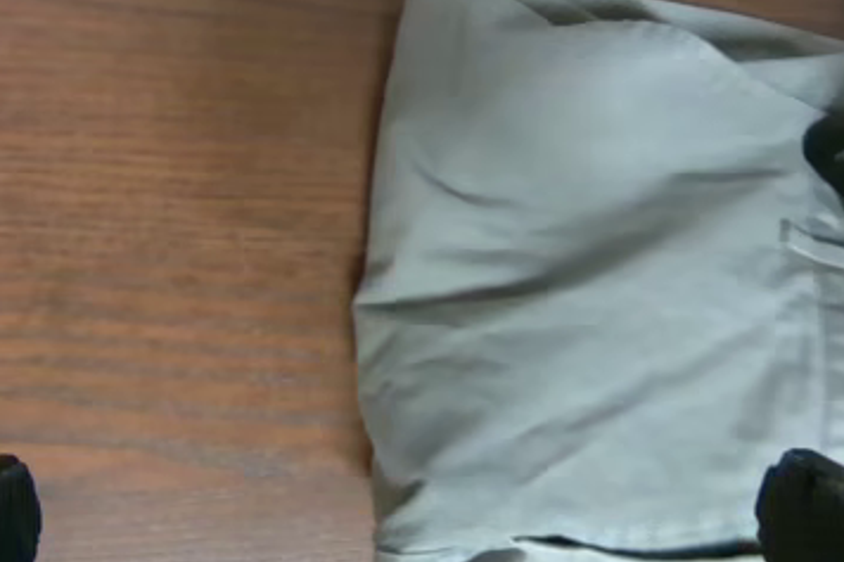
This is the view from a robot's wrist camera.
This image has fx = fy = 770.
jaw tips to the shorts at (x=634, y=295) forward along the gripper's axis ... 194 millimeters
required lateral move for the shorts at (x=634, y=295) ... right
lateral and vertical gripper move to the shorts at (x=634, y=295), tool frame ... 93 millimeters right; 90 millimeters down
